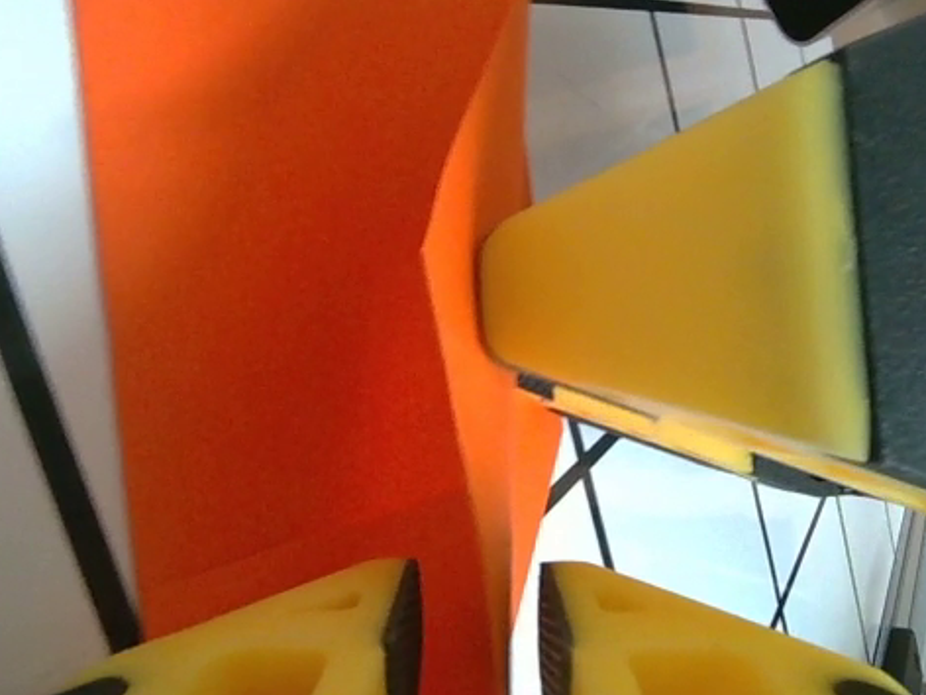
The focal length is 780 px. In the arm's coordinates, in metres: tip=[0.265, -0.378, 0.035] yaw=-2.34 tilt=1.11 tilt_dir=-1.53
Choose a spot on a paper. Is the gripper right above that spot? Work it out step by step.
Paper: pixel (277, 230)
Where the gripper would land: (336, 583)
Gap right in the picture ≈ -0.016 m
Gap up in the picture ≈ 0.046 m
Picture right, in the arm's axes = (cos(yaw), sin(yaw)) = (cos(-2.34), sin(-2.34)) = (-0.696, -0.718)
Picture up, in the arm's axes = (-sin(yaw), cos(yaw)) = (0.718, -0.696)
Move = gap right * picture right + gap up * picture up = -0.016 * (-0.696, -0.718) + 0.046 * (0.718, -0.696) = (0.044, -0.021) m
Target = tip + move = (0.265, -0.378) + (0.044, -0.021) = (0.309, -0.399) m
Distance to move = sqrt(0.044^2 + (-0.021)^2) = 0.049 m
Lined up (within 0.02 m)? 0.049 >= 0.02, so no
